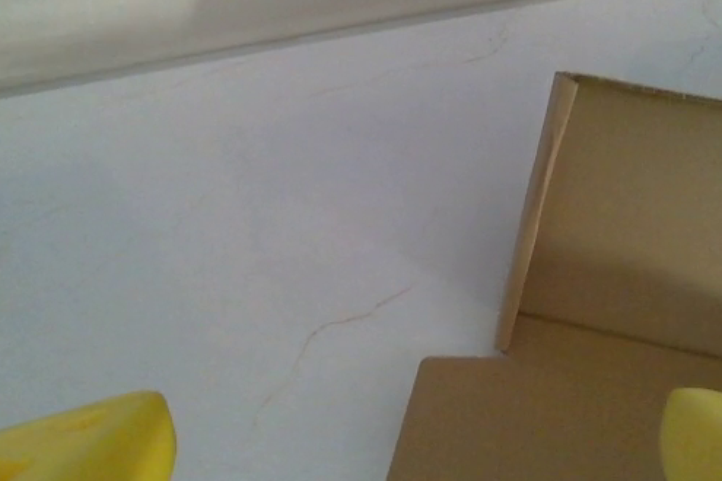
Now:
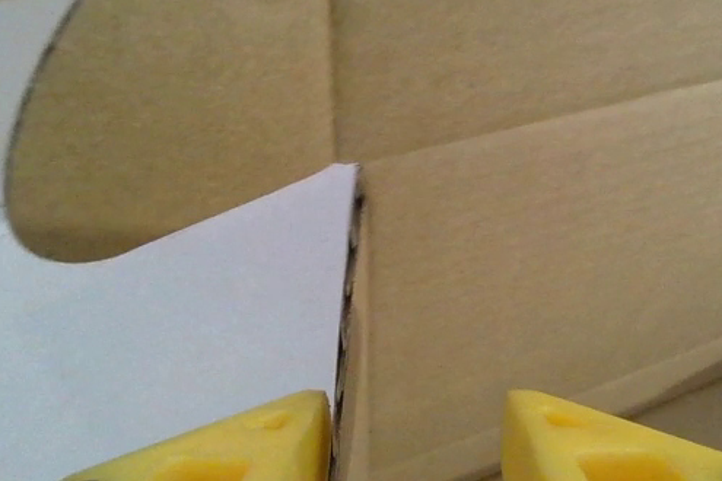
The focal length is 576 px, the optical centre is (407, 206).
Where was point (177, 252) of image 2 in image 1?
[329, 101]
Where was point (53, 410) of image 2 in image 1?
[237, 176]
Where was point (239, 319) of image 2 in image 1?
[359, 153]
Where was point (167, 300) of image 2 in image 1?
[316, 130]
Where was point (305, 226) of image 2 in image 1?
[421, 103]
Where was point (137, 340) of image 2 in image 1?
[293, 150]
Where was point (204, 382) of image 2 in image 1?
[327, 184]
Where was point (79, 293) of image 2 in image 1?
[264, 113]
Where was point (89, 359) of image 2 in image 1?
[262, 153]
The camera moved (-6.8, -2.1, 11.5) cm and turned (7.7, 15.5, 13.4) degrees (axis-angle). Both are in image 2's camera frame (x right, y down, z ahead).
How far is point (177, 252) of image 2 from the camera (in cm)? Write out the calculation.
Match in image 1: (329, 101)
Lens distortion: small
Without the rotation = (329, 101) rotated by (-7.7, -15.5, -13.4) degrees = (148, 215)
Shift in y = 215 − 252 = -37 px
Pixels from centre = 215 − 206 = 9 px
Depth = (focal length × move down − pixels from centre × move ahead) / shift = (576 × (-2.1) − 9 × 11.5) / (-37) = (-1209.6 − 103.5) / (-37) = -1313.1 / (-37) = 35.5 cm
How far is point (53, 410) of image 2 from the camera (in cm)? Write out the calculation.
Match in image 1: (237, 176)
Lens distortion: small
Without the rotation = (237, 176) rotated by (-7.7, -15.5, -13.4) degrees = (54, 320)
Shift in y = 320 − 410 = -90 px
Pixels from centre = 320 − 206 = 114 px
Depth = (focal length × move down − pixels from centre × move ahead) / shift = (576 × (-2.1) − 114 × 11.5) / (-90) = (-1209.6 − 1311) / (-90) = -2520.6 / (-90) = 28.0 cm
